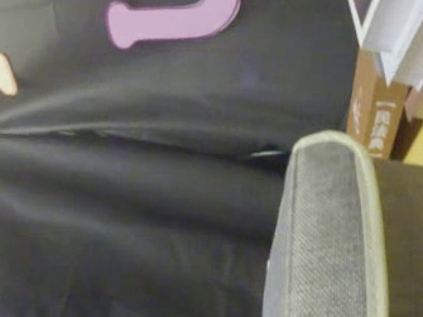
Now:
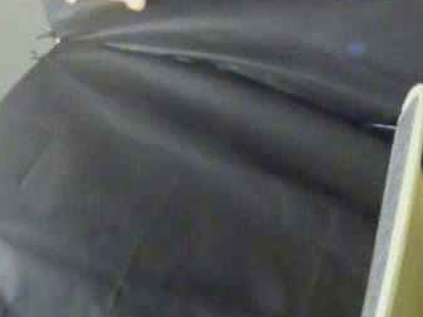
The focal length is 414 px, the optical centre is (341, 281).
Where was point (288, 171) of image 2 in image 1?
[177, 218]
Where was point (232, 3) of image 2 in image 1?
[92, 71]
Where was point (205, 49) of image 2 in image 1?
[82, 120]
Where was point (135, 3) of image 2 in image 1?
[8, 88]
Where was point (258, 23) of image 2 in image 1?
[120, 85]
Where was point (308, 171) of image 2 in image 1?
[195, 213]
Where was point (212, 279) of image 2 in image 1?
out of view
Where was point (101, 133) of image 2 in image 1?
[10, 218]
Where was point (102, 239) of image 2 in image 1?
[31, 315]
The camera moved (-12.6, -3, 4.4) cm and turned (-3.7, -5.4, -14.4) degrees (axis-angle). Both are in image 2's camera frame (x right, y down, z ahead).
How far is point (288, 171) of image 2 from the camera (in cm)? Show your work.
In image 1: (177, 218)
Lens distortion: too large to triangulate
Depth by eye ≈ 93.2 cm
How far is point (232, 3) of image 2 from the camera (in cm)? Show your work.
In image 1: (92, 71)
Lens distortion: too large to triangulate
Depth by eye ≈ 75.2 cm
